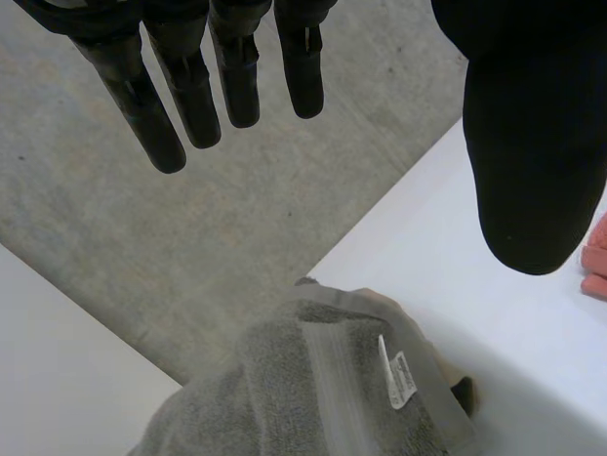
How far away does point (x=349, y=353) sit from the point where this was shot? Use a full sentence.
Point (x=349, y=353) lies at roughly 30.3 cm from the camera.
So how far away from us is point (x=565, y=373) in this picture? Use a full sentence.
The camera is separated from point (x=565, y=373) by 21.2 cm.
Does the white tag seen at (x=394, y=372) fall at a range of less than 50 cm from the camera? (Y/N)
Y.
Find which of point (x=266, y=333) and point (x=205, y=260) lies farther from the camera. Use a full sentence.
Of point (x=266, y=333) and point (x=205, y=260), the more remote from the camera is point (x=205, y=260).
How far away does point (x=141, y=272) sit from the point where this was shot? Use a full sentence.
Point (x=141, y=272) sits 65.7 cm from the camera.
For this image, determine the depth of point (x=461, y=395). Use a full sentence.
Point (x=461, y=395) is at a depth of 23.4 cm.
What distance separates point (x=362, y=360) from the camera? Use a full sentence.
The depth of point (x=362, y=360) is 30.0 cm.
